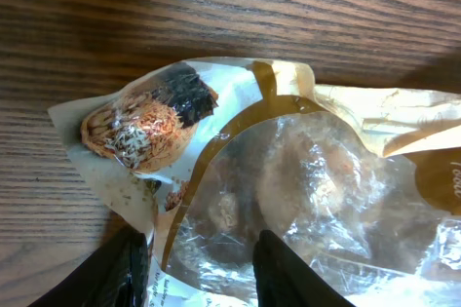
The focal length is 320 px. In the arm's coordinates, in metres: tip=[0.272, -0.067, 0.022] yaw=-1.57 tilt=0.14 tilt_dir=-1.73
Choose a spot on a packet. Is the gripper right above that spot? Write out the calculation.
Packet: at (360, 170)
Spot straight below the gripper: (194, 244)
Gap right in the image ≈ 0.058 m
Gap up in the image ≈ 0.014 m
Image right, in the arm's axes = (cos(yaw), sin(yaw)) = (cos(-1.57), sin(-1.57)) = (0.001, -1.000)
Image up, in the arm's axes = (-sin(yaw), cos(yaw)) = (1.000, 0.001)
Move = gap right * image right + gap up * image up = 0.058 * (0.001, -1.000) + 0.014 * (1.000, 0.001) = (0.014, -0.058) m
Target = tip + move = (0.272, -0.067) + (0.014, -0.058) = (0.286, -0.125) m
Length of the move = sqrt(0.014^2 + (-0.058)^2) = 0.060 m
Lined up (within 0.02 m)? 0.060 >= 0.02, so no
